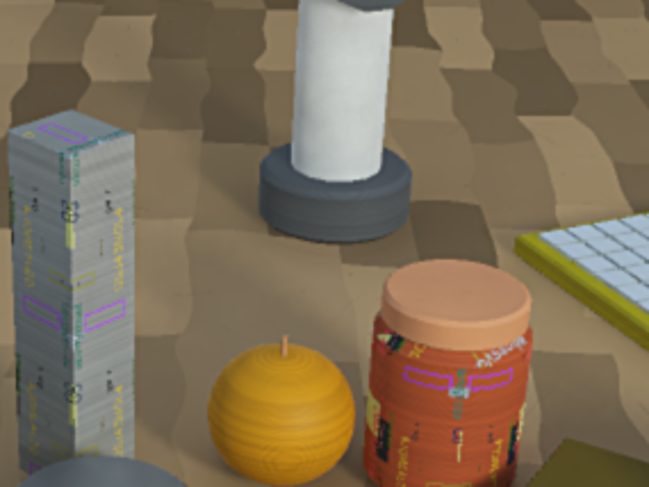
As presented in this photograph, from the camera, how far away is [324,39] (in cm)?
99.6

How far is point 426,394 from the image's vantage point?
74.9cm

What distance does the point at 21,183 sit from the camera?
0.718m

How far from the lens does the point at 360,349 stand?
914 millimetres

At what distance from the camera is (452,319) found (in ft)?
2.421

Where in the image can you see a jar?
(447,383)

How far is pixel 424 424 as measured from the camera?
2.479 ft
